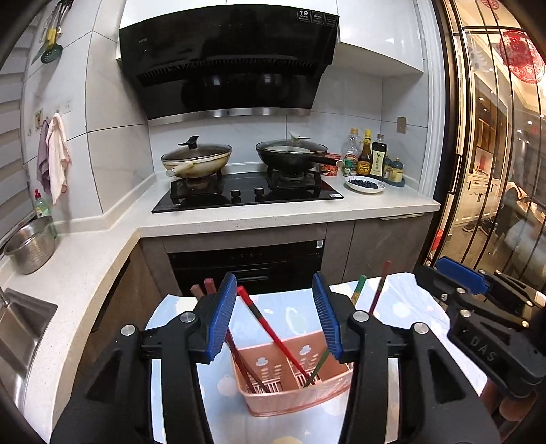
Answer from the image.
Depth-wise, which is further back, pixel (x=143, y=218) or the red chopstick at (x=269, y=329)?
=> The farther one is pixel (x=143, y=218).
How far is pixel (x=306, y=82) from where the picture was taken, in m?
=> Its depth is about 0.862 meters.
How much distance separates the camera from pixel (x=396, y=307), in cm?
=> The depth is 39.7 centimeters.
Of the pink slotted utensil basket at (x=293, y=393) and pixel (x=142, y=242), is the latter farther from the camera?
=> Yes
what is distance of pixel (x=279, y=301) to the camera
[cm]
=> I'd estimate 42.3 centimeters.
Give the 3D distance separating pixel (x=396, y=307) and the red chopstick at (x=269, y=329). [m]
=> Somewhere around 0.362 meters.
